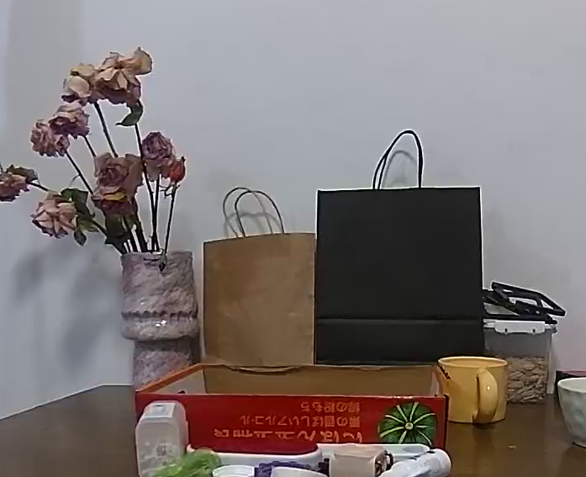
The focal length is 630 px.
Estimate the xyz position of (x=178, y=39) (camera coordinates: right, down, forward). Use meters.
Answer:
(-0.218, -0.397, 1.175)

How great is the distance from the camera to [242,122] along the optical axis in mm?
1132

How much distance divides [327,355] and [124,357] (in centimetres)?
43.8

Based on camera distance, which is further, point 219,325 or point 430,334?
point 219,325

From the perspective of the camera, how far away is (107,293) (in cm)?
118.0

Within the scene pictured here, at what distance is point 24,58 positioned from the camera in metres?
1.267

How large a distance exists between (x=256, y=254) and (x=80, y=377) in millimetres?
460

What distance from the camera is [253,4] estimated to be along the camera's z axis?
1.143 m

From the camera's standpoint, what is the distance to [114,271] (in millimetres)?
1178

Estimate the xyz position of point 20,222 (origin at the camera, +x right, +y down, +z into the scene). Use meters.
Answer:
(-0.570, -0.052, 1.240)

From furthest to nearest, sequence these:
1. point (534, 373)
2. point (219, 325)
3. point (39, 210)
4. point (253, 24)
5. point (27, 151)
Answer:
point (27, 151) > point (253, 24) > point (219, 325) > point (39, 210) > point (534, 373)

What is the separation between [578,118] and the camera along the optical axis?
99.1 cm

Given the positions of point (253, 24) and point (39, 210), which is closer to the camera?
point (39, 210)

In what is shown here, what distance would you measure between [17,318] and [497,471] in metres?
1.037

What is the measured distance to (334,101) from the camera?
1.094m

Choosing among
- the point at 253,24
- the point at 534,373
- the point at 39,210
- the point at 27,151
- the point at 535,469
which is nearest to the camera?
the point at 535,469

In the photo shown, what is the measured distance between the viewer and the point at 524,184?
3.305 feet

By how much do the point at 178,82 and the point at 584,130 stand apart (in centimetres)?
73.8

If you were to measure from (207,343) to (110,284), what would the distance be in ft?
0.828

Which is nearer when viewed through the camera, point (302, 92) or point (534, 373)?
point (534, 373)

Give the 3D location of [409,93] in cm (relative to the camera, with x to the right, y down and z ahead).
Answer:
(19.8, -25.7, 106.3)

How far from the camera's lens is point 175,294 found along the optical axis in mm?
1029

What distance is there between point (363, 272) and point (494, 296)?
0.667 ft
